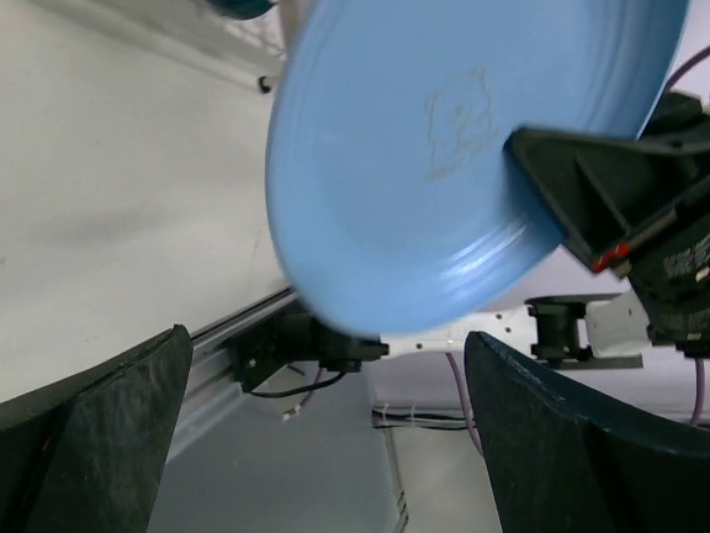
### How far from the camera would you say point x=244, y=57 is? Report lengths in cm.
Around 63.6 centimeters.

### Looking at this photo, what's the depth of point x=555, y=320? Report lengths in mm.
Around 580 millimeters.

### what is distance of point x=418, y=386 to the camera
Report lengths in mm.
Around 898 millimeters.

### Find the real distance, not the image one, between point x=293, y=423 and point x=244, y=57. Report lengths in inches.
Around 19.4 inches.

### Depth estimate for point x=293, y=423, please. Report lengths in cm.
Around 65.1 centimeters.

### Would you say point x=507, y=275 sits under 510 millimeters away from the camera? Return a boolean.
True

